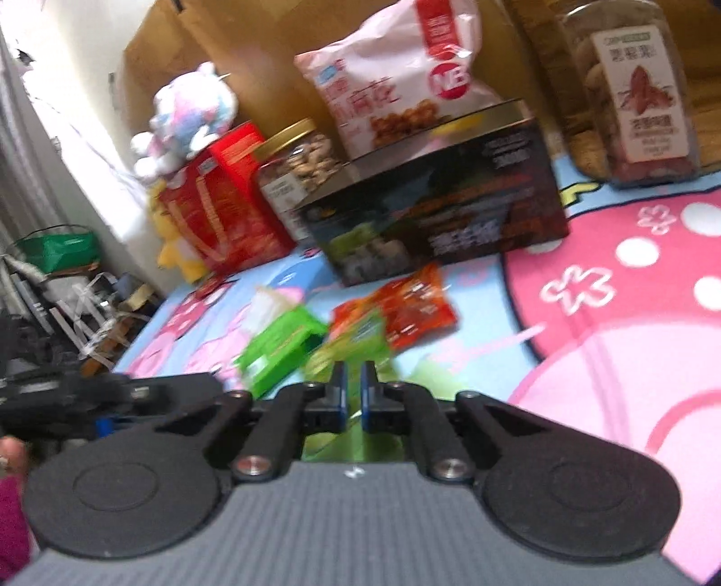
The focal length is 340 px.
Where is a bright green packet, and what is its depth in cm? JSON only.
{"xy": [275, 347], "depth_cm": 24.1}
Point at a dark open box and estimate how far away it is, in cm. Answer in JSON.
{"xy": [432, 211], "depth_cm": 21.9}
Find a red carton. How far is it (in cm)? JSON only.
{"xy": [221, 203], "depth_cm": 44.2}
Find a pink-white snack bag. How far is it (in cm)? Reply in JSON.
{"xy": [397, 76], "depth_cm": 29.5}
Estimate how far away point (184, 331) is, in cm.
45.1
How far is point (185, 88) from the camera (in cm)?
39.1
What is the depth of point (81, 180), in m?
0.619
